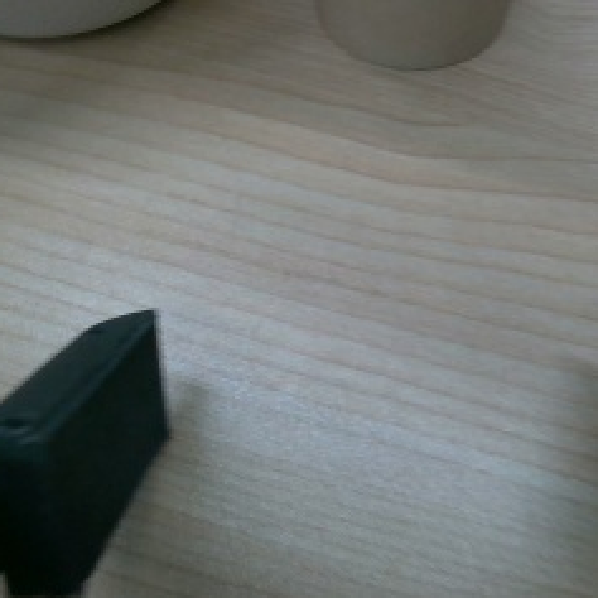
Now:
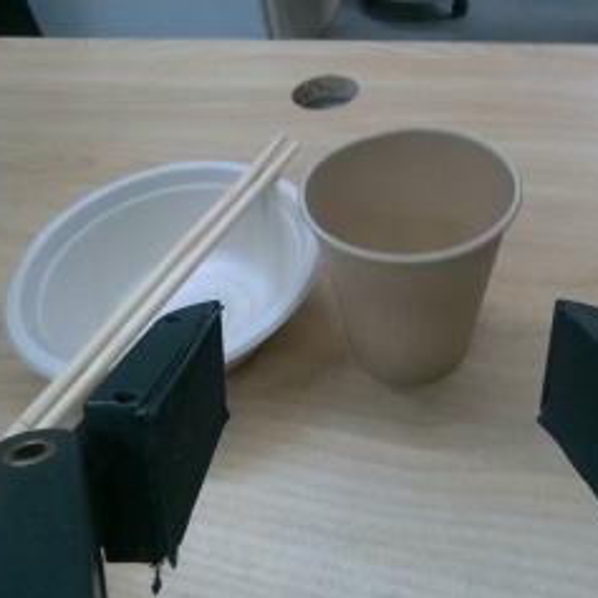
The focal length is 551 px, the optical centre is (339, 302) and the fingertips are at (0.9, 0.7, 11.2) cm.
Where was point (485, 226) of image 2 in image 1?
out of view
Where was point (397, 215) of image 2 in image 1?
out of view
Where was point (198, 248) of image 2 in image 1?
out of view
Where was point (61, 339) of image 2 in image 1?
out of view
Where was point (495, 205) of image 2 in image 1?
out of view
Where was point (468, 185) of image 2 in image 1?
out of view
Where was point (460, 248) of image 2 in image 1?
out of view
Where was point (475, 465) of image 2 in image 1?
[496, 184]
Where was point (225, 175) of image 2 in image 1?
out of view
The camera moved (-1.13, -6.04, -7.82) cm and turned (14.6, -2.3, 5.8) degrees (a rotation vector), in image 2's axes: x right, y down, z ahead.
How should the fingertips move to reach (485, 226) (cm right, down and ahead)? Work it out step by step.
In image 1: out of view, so can't triangulate
Depth: about 21.2 cm
Right of the camera = (x - centre x) * depth / focal length = (485 - 339) * 21.2 / 551 = 5.6 cm
Down from the camera = (y - centre y) * depth / focal length = (226 - 302) * 21.2 / 551 = -2.9 cm
Offset = (right, down, depth) - fingertips = (5.6, -2.9, 21.2) - (0.9, 0.7, 11.2) = (4.7, -3.6, 10.0) cm
If I closed now, would that point be between the fingertips? no
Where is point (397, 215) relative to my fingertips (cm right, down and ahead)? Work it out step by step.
In image 1: out of view, so can't triangulate
Depth: about 23.1 cm
Right of the camera = (x - centre x) * depth / focal length = (397 - 339) * 23.1 / 551 = 2.4 cm
Down from the camera = (y - centre y) * depth / focal length = (215 - 302) * 23.1 / 551 = -3.6 cm
Offset = (right, down, depth) - fingertips = (2.4, -3.6, 23.1) - (0.9, 0.7, 11.2) = (1.5, -4.3, 11.9) cm
If I closed now, would that point be between the fingertips? no
